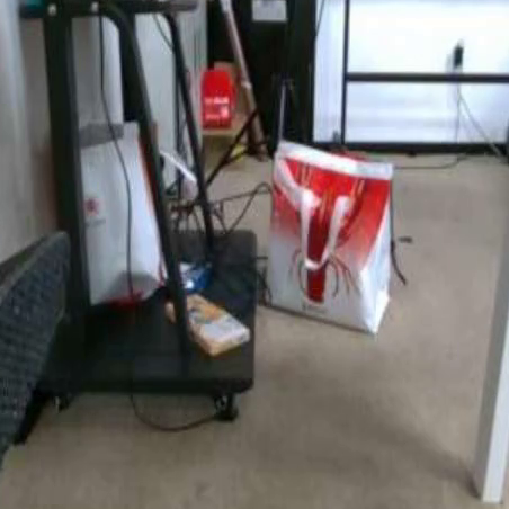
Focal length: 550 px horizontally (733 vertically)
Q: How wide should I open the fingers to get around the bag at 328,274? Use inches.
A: About 11.1 in.
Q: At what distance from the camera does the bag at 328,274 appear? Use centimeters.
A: About 129.0 cm.
